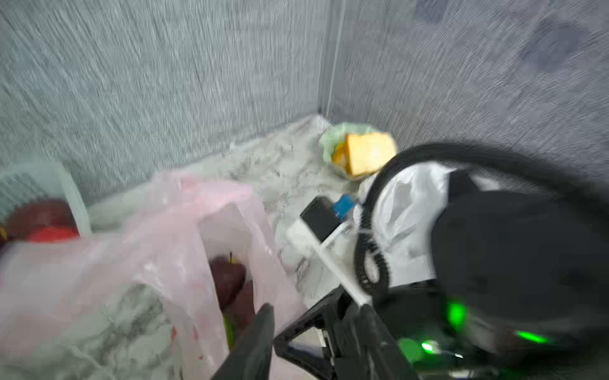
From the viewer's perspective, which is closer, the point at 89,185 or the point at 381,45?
the point at 89,185

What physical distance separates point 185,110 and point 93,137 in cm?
18.8

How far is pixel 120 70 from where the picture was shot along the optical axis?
16.55 inches

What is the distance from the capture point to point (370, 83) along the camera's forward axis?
646 millimetres

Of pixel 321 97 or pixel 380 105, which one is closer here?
pixel 380 105

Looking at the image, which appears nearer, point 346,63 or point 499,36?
point 499,36

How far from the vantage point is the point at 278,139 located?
2.174 ft

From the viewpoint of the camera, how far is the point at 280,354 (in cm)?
20.2

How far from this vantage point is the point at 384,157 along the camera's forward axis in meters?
0.540

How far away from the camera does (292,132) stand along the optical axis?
692mm

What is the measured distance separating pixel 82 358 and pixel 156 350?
98 millimetres

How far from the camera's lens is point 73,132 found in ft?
1.389

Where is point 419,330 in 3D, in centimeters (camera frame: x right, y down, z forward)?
(7.4, 8.8, 14.6)

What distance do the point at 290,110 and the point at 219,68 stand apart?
27.9 centimetres

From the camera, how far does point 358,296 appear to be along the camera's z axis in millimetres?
170

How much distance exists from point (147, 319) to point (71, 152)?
0.363 meters

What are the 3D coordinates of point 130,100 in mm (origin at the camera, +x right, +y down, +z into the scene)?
(-387, -186, 455)
